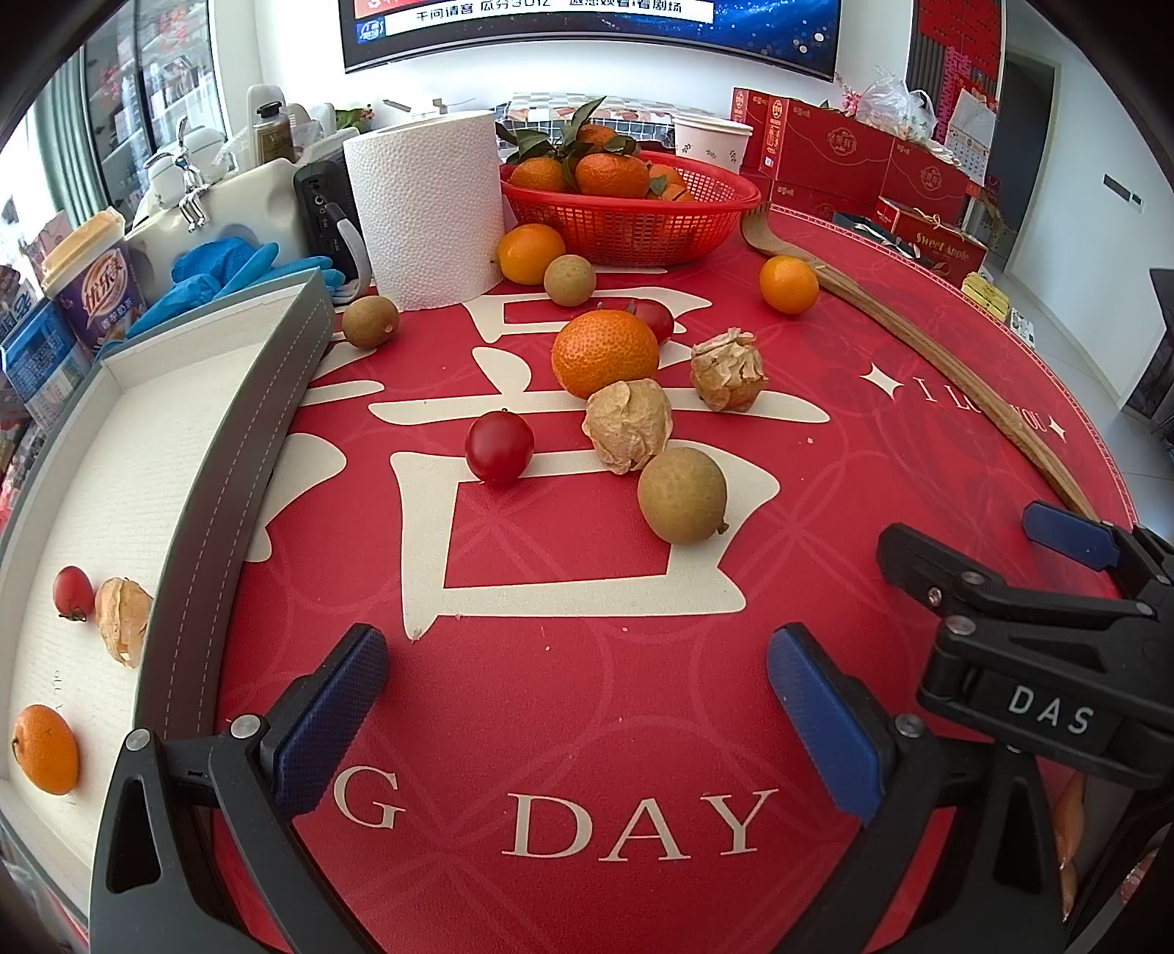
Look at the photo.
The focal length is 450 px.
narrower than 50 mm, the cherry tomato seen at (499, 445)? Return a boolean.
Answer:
true
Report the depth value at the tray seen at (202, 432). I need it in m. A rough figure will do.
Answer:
The tray seen at (202, 432) sits about 0.16 m away.
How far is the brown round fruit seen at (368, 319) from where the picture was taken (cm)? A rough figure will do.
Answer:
18 cm.
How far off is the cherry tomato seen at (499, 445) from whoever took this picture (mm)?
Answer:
Around 132 mm.
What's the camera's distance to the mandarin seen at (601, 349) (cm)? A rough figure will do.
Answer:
Depth: 14 cm.
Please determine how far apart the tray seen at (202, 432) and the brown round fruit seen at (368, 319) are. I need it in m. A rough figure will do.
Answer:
roughly 0.10 m
